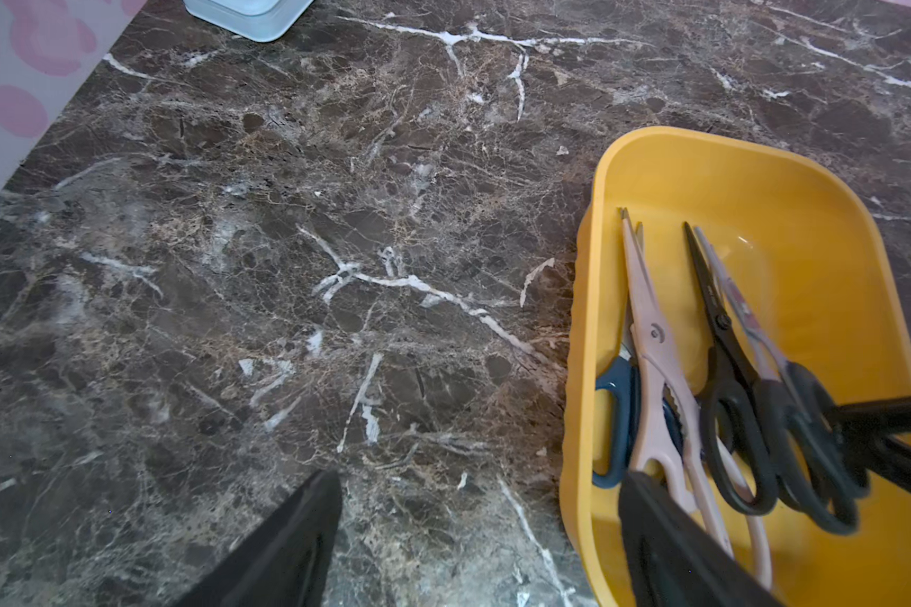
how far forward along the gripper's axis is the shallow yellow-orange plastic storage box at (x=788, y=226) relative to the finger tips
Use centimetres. Estimated 16.4cm.
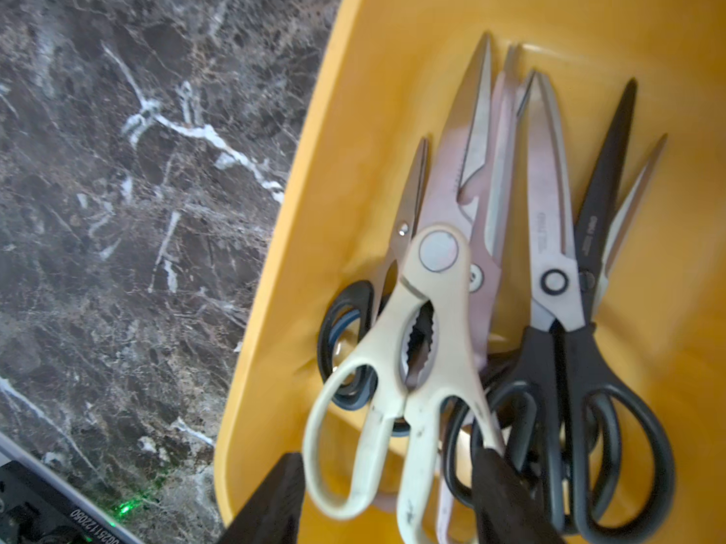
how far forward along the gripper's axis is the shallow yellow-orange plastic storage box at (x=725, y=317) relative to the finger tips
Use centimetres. Estimated 4.5cm.
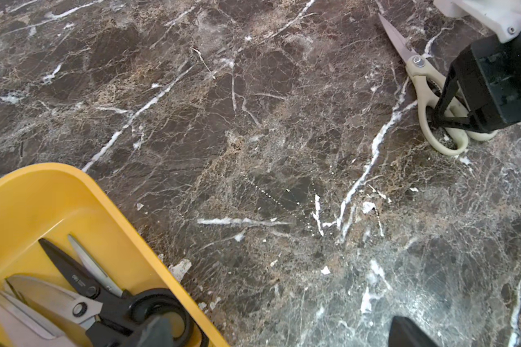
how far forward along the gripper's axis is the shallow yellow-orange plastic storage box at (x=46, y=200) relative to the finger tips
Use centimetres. Estimated 13.1cm.
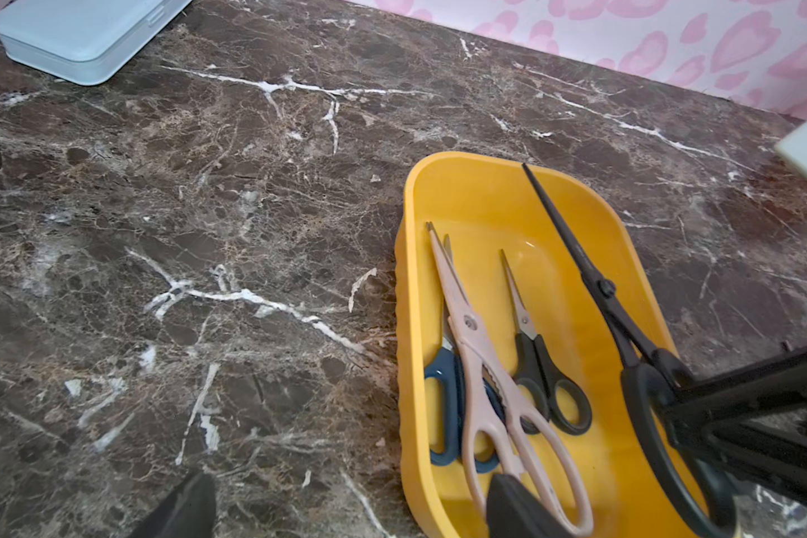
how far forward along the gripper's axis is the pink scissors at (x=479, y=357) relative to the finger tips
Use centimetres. Estimated 13.6cm.
